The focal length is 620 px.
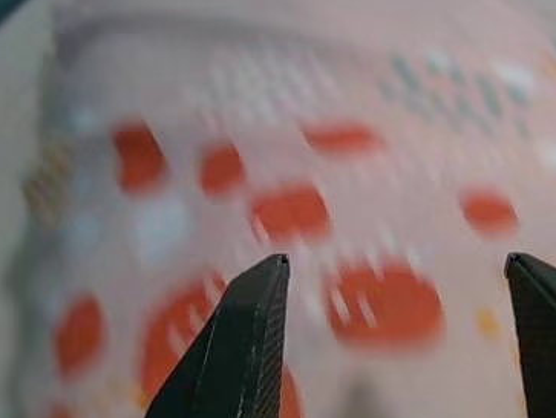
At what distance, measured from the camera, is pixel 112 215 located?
0.252 meters

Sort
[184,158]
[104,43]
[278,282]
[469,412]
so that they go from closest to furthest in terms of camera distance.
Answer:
[278,282]
[469,412]
[184,158]
[104,43]

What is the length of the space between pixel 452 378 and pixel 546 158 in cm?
11.7

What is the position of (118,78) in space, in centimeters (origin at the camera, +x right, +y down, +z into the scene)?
(-8.4, -6.9, 33.5)

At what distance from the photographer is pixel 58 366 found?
0.221 m

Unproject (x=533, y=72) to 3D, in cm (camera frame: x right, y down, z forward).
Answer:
(13.0, -7.0, 30.3)

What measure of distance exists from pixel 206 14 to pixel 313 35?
75 millimetres

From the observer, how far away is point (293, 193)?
0.224 metres

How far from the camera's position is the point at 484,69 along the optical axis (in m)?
0.296

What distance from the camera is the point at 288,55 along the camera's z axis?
0.297 metres

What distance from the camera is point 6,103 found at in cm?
58.0

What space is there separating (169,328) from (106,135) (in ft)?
0.405

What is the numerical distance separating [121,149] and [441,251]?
0.148 metres

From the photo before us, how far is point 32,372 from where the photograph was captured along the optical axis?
234 mm

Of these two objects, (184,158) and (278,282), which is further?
(184,158)

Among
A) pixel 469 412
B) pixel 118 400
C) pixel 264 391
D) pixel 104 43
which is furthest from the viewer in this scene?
pixel 104 43

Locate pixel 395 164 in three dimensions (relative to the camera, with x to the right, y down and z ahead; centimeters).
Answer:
(4.5, -1.7, 23.0)

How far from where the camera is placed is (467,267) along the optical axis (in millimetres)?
190

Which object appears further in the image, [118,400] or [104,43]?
[104,43]

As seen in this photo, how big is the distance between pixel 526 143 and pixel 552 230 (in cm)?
5.5

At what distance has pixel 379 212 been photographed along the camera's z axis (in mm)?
211

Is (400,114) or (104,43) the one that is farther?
(104,43)

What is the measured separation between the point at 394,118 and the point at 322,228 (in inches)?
2.83
